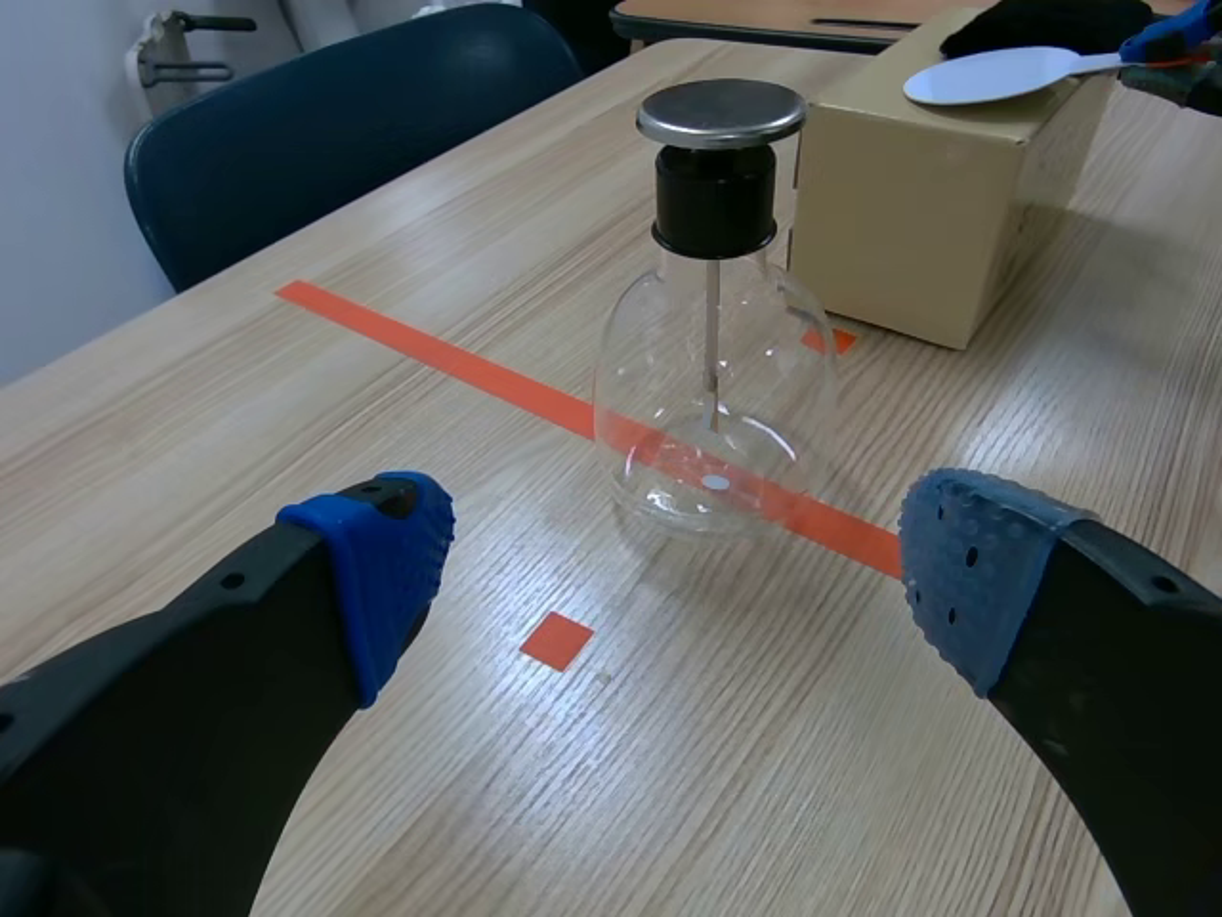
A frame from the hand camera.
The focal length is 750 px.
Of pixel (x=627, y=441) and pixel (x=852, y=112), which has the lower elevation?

Pixel (x=627, y=441)

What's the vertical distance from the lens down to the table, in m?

Approx. 0.236 m

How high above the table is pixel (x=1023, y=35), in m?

Approx. 0.112 m

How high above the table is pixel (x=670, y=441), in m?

Approx. 0.055 m

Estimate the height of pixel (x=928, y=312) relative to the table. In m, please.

Approx. 0.018 m

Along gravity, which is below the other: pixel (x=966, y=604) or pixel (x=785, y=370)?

Pixel (x=785, y=370)

